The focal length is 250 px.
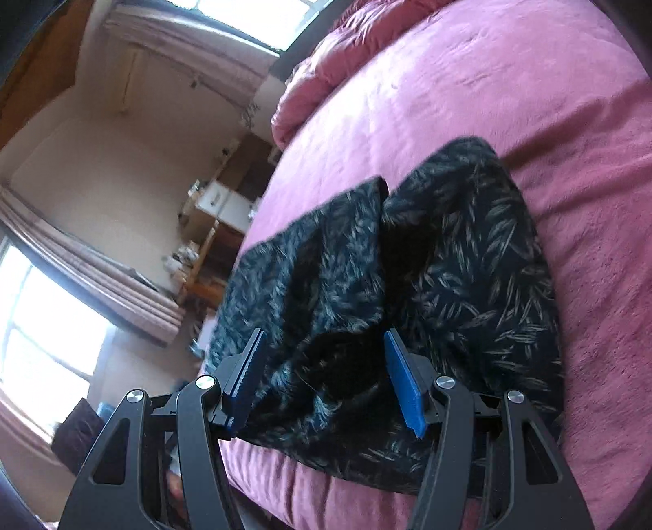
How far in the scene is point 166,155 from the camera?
185.9 centimetres

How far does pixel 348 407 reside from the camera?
4.92 inches

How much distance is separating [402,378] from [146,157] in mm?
2615

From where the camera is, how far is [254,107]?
166.1 cm

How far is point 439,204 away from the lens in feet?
0.445

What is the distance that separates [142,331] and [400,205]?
186.2 centimetres

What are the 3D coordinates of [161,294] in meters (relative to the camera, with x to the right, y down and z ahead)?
(-1.149, 0.135, 1.508)

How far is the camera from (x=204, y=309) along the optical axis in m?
1.634

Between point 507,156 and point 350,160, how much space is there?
23.8cm

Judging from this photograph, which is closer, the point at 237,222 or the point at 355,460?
the point at 355,460

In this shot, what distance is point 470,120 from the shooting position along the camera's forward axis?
0.509 feet

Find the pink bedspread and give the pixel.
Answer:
(509, 90)

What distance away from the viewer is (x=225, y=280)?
1.748 m

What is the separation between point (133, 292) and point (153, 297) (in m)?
0.147

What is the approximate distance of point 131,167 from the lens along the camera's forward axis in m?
1.638

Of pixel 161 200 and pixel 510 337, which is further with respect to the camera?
pixel 161 200

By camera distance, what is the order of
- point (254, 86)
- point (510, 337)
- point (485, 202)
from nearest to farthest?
point (510, 337)
point (485, 202)
point (254, 86)

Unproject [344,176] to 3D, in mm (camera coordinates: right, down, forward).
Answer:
(24, -128, 313)
